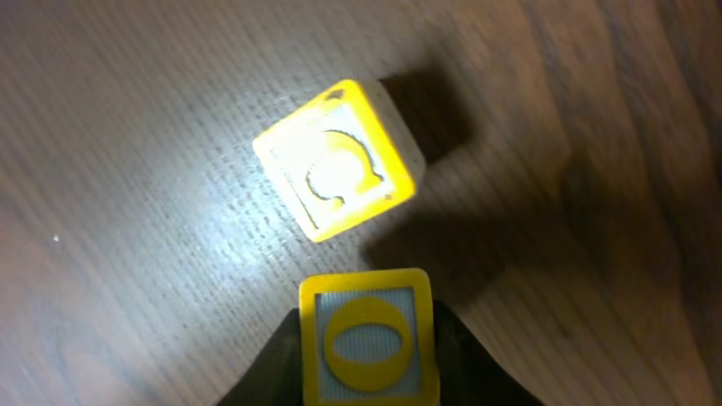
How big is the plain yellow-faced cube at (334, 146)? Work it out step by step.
Actual size ≈ 3.0 cm
Endpoints: (309, 101), (373, 215)
Size in the image = sqrt((373 - 309)^2 + (215 - 101)^2) = 131 px
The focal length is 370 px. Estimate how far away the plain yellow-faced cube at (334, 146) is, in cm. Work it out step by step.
Distance = focal length * actual size / size in the image = 370 * 3.0 / 131 = 8.5 cm
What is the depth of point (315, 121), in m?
0.083
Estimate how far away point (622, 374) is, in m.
0.112
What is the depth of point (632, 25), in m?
0.087
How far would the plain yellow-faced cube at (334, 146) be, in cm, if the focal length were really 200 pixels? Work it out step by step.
Distance = focal length * actual size / size in the image = 200 * 3.0 / 131 = 4.6 cm
